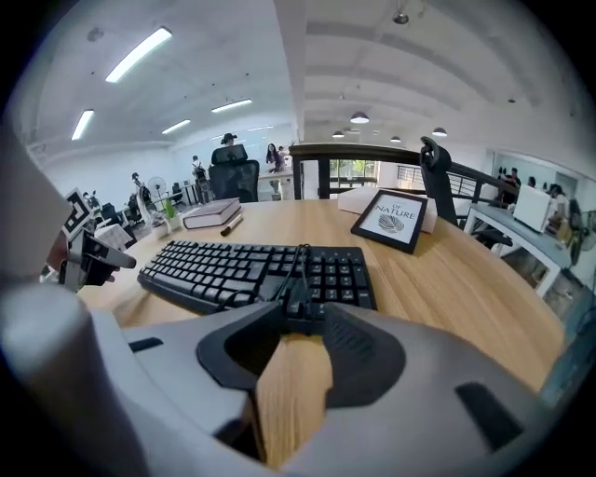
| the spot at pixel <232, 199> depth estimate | 0.569m. |
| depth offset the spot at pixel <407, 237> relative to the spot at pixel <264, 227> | -0.131m. |
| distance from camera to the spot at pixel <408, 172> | 5.721m. |
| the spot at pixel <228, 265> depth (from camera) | 0.201m. |
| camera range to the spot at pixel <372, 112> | 4.116m. |
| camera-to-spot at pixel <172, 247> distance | 0.247m. |
